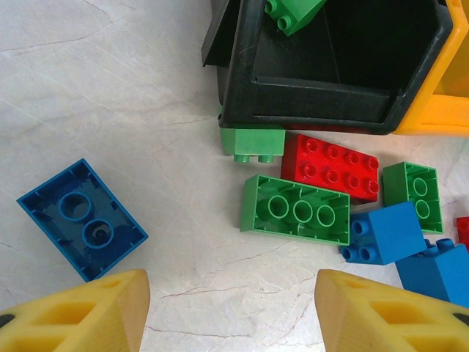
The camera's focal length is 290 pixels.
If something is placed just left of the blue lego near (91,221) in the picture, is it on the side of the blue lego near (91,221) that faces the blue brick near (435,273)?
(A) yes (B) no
(B) no
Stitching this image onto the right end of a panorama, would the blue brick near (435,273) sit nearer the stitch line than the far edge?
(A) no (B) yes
(A) no
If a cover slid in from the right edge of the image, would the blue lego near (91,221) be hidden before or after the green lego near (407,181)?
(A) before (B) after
(B) after
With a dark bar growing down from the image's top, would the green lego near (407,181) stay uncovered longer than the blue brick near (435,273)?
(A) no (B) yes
(A) no
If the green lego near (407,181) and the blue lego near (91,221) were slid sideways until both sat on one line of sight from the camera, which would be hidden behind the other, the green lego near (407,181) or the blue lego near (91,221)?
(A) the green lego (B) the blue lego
(A) the green lego
